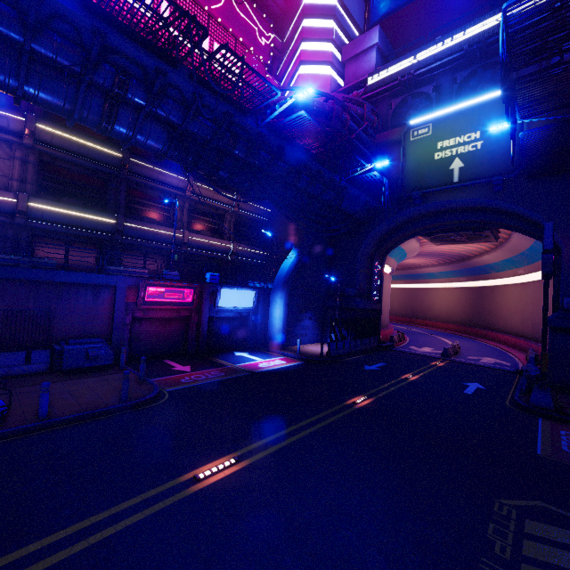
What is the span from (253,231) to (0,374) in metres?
22.8

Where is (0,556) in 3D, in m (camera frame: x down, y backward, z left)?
(4.31, -4.53, 4.52)

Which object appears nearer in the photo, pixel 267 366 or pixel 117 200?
pixel 267 366

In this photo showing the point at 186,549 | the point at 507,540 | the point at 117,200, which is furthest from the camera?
the point at 117,200

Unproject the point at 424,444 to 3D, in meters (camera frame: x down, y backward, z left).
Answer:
(5.08, -9.05, -4.43)

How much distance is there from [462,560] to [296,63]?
3796 cm

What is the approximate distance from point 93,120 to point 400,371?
66.9ft

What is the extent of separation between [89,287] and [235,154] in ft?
33.3

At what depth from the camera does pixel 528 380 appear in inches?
574

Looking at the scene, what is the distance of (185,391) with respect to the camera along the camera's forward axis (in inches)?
484

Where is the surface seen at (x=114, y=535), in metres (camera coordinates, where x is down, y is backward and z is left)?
(4.43, -5.04, 3.02)

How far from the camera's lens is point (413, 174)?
2214 centimetres

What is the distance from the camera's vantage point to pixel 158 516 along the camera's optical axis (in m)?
5.54

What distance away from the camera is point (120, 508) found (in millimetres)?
5668

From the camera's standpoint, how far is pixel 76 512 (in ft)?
18.0

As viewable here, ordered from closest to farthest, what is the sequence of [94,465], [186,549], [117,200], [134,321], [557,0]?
1. [186,549]
2. [94,465]
3. [557,0]
4. [134,321]
5. [117,200]

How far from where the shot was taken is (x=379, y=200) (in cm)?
2330

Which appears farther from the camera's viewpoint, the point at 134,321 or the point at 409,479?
the point at 134,321

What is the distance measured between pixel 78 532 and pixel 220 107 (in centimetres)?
1406

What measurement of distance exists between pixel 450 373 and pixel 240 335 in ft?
49.7

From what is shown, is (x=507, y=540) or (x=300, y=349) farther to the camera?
(x=300, y=349)

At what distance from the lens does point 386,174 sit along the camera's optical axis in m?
24.3

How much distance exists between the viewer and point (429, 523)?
5824mm
